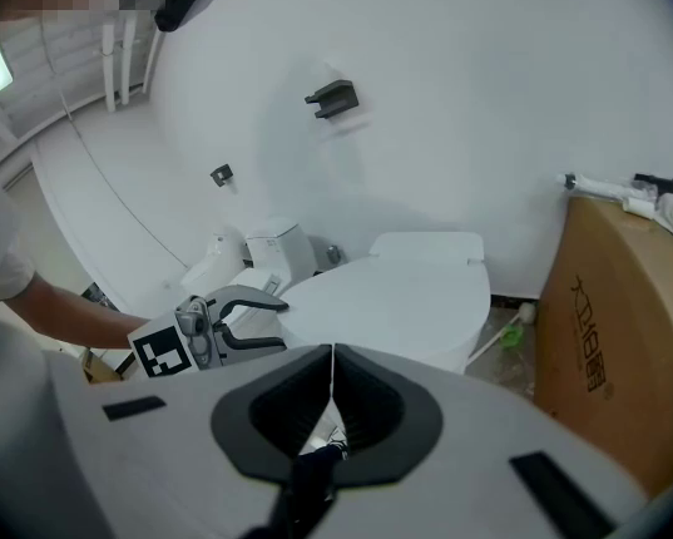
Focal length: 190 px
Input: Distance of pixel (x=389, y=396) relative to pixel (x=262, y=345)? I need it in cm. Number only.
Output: 21.8
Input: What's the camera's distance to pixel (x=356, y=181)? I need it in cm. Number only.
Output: 80.3
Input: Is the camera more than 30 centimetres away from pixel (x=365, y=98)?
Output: Yes
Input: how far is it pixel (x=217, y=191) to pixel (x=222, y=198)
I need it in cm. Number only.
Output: 8.8
